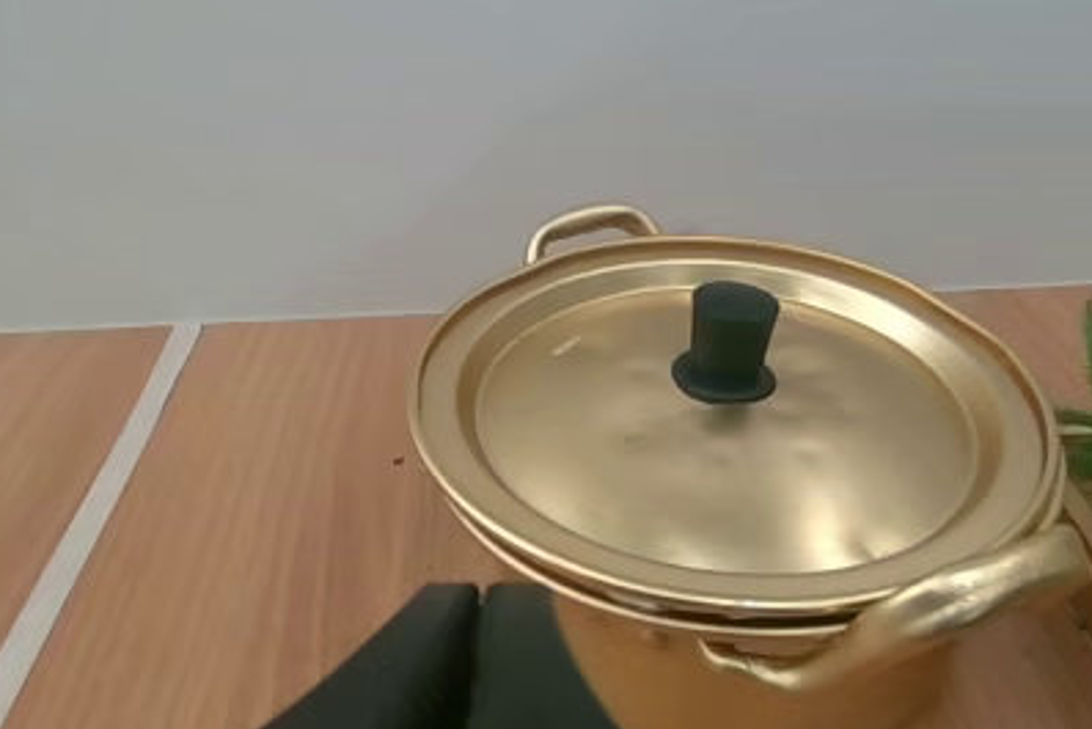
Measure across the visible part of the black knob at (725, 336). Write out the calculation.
Actual size ≈ 3.3 cm
Edge pixels: (721, 404), (730, 280)
Size in the image = sqrt((730 - 721)^2 + (404 - 280)^2) = 124 px
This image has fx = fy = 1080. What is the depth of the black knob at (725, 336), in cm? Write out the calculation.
Distance from the camera = focal length * actual size / size in the image = 1080 * 3.3 / 124 = 28.7 cm
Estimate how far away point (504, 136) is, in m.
0.455
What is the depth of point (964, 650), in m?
0.309
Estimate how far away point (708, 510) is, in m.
0.249
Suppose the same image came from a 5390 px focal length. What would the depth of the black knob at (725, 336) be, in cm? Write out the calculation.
Distance from the camera = focal length * actual size / size in the image = 5390 * 3.3 / 124 = 143.4 cm
